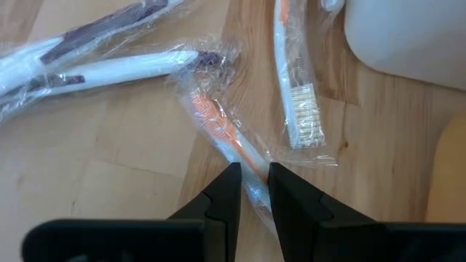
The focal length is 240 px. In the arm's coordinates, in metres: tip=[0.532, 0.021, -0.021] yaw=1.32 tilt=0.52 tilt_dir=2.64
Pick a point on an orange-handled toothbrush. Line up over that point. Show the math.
Orange-handled toothbrush: pixel (218, 127)
Spot straight below the gripper: (256, 171)
Offset right in the image: about -0.019 m
Offset up in the image: about 0.020 m
Image right, in the arm's axes = (cos(yaw), sin(yaw)) = (cos(1.32), sin(1.32)) = (0.248, 0.969)
Image up, in the arm's axes = (-sin(yaw), cos(yaw)) = (-0.969, 0.248)
Move = offset right * image right + offset up * image up = -0.019 * (0.248, 0.969) + 0.020 * (-0.969, 0.248) = (-0.024, -0.013) m
Target = tip + move = (0.532, 0.021) + (-0.024, -0.013) = (0.508, 0.008) m
Distance to move = sqrt((-0.024)^2 + (-0.013)^2) = 0.027 m
Lined up before moving (within 0.02 m)? 0.027 >= 0.02, so no
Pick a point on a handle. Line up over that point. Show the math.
Handle: pixel (244, 157)
Spot straight below the gripper: (256, 171)
Offset right in the image: about -0.006 m
Offset up in the image: about 0.007 m
Image right, in the arm's axes = (cos(yaw), sin(yaw)) = (cos(1.32), sin(1.32)) = (0.248, 0.969)
Image up, in the arm's axes = (-sin(yaw), cos(yaw)) = (-0.969, 0.248)
Move = offset right * image right + offset up * image up = -0.006 * (0.248, 0.969) + 0.007 * (-0.969, 0.248) = (-0.008, -0.004) m
Target = tip + move = (0.532, 0.021) + (-0.008, -0.004) = (0.524, 0.017) m
Distance to move = sqrt((-0.008)^2 + (-0.004)^2) = 0.009 m
Lined up before moving (within 0.02 m)? 0.009 < 0.02, so yes
